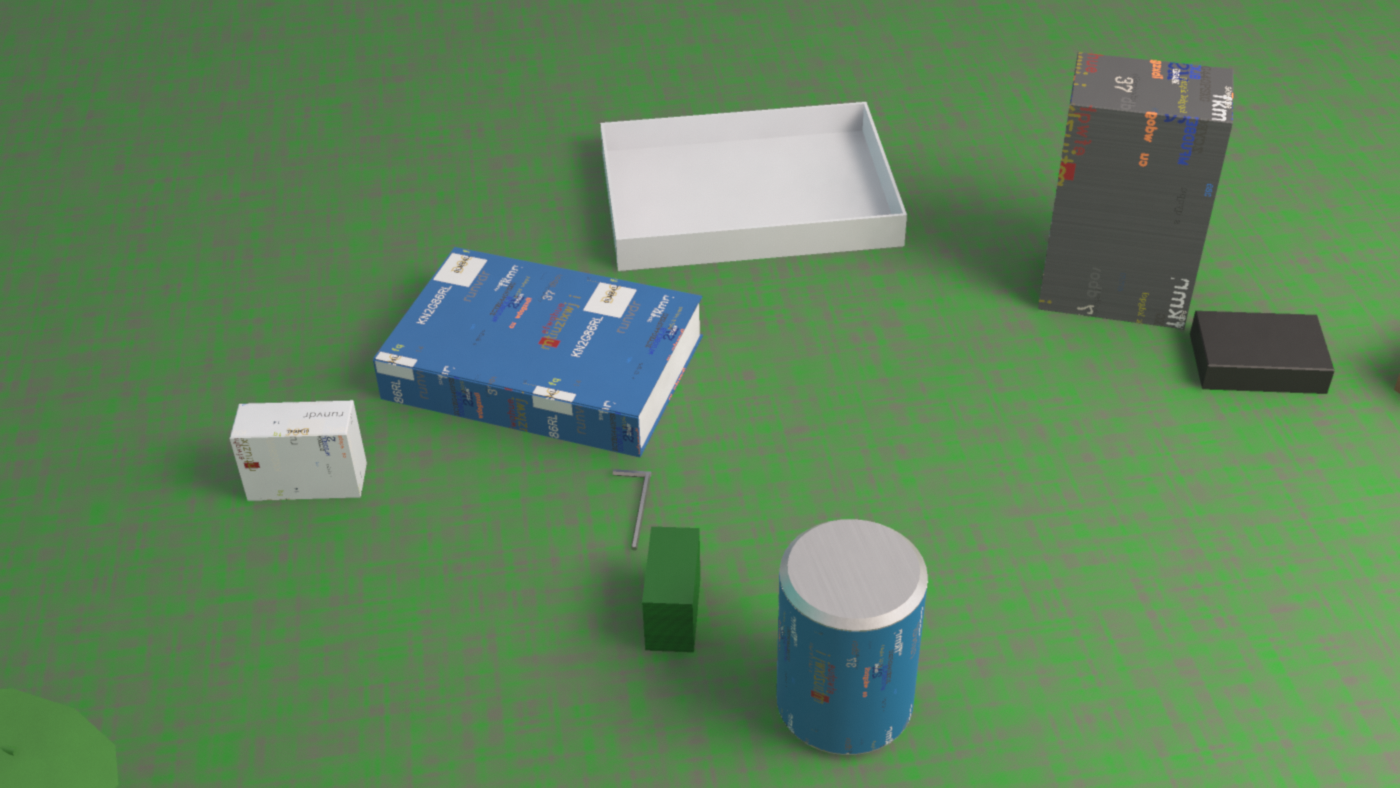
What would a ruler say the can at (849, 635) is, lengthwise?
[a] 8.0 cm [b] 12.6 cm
[b] 12.6 cm
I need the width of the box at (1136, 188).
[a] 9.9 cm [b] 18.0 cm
[a] 9.9 cm
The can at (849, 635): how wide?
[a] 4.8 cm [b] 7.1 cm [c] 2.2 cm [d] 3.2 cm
[b] 7.1 cm
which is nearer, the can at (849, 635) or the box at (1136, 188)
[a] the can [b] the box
[a] the can
